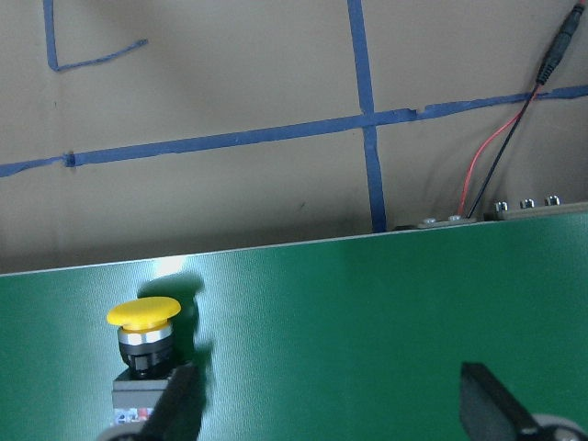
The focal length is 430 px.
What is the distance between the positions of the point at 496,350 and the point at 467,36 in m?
0.221

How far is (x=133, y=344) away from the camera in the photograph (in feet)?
0.802

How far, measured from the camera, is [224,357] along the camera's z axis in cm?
25.6

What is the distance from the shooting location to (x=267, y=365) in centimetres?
25.3

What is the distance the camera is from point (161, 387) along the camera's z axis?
0.244 m

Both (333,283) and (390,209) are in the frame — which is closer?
(333,283)

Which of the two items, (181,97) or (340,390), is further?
(181,97)

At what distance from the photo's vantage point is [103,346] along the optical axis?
0.864 feet

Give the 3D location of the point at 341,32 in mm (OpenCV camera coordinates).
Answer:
(34, -142, 322)

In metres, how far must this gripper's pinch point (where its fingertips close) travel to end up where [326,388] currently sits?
0.098

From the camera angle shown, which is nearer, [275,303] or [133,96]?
[275,303]

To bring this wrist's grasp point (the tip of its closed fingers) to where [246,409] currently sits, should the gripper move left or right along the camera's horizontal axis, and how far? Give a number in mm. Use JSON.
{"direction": "left", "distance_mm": 41}

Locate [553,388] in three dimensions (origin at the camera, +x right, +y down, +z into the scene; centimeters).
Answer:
(14.4, 9.4, 23.7)

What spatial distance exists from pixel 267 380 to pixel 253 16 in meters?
0.264

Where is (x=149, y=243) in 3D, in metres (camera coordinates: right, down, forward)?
(-0.114, 0.018, 0.333)

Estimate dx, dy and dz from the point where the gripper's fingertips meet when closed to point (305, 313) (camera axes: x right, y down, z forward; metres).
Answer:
(-0.006, -0.003, 0.091)

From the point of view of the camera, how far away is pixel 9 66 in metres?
0.349

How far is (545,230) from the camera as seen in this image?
0.238 m

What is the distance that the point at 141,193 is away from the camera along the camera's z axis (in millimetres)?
335

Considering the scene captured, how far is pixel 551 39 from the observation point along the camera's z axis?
1.004ft

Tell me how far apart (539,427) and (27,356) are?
11.15 inches

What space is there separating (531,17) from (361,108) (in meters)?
0.138

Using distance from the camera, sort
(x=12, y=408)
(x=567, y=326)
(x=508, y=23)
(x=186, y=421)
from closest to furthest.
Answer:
1. (x=186, y=421)
2. (x=567, y=326)
3. (x=12, y=408)
4. (x=508, y=23)

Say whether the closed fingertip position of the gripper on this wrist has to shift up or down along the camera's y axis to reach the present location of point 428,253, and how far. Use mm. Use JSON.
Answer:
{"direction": "up", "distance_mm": 39}

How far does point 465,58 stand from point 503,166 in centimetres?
8.4

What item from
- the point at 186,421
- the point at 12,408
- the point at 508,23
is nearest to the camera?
the point at 186,421

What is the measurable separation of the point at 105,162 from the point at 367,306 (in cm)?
23.4
